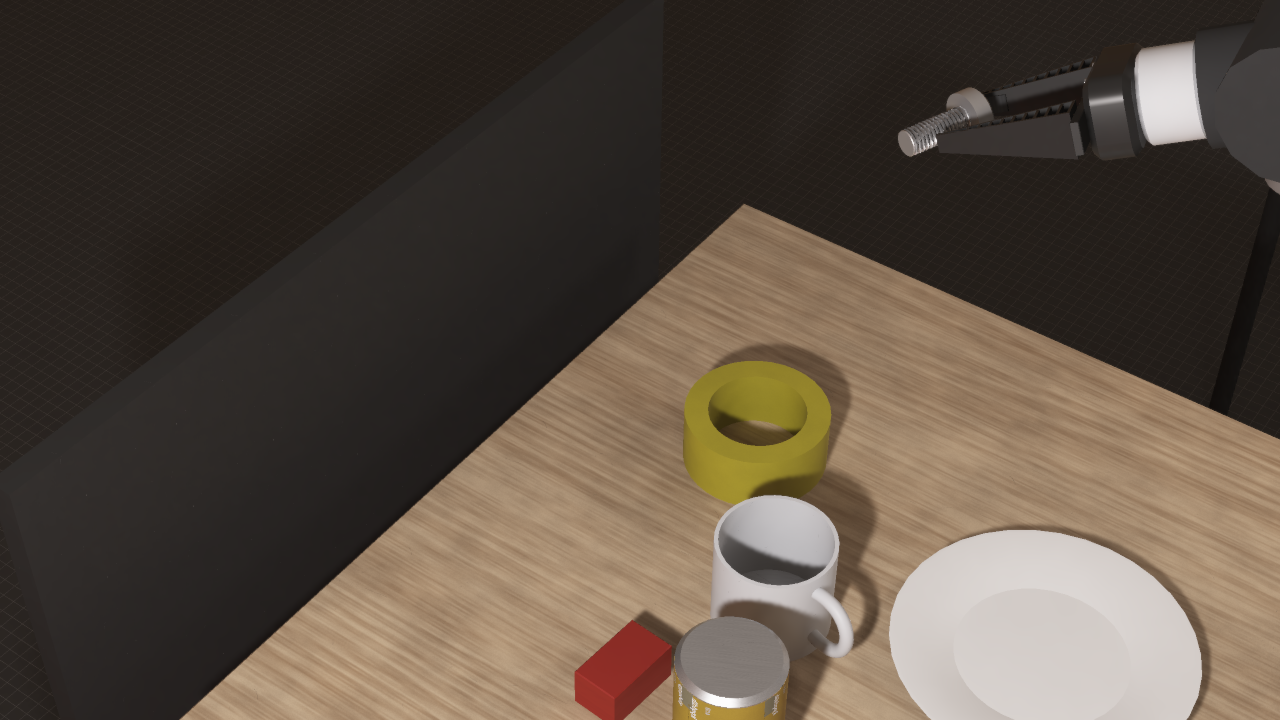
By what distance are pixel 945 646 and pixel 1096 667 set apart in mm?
106

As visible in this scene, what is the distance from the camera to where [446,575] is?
1.49 metres

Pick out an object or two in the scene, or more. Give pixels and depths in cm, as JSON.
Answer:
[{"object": "block", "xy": [623, 672], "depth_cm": 138.1}, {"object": "mug", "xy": [780, 557], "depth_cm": 147.9}]

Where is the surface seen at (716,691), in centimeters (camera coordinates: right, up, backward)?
(4.8, -20.8, -127.4)

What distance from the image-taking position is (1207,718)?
1.40m

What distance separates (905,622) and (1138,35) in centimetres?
247.5

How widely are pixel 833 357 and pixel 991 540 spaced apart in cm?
23.8

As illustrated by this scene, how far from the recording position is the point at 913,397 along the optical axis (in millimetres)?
1630

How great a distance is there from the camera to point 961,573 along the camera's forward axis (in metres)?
1.48

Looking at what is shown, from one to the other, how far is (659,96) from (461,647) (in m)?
0.59

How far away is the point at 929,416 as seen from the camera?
1.61m

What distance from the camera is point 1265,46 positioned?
4.118ft

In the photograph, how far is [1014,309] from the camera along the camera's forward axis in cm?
312.2

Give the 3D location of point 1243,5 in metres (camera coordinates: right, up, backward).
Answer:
(1.118, 0.657, -3.754)

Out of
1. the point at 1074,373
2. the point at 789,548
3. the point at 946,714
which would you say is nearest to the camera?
the point at 946,714

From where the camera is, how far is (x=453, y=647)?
1.44 meters

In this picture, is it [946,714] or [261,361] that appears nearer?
[946,714]

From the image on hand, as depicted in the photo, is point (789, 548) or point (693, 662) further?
point (789, 548)
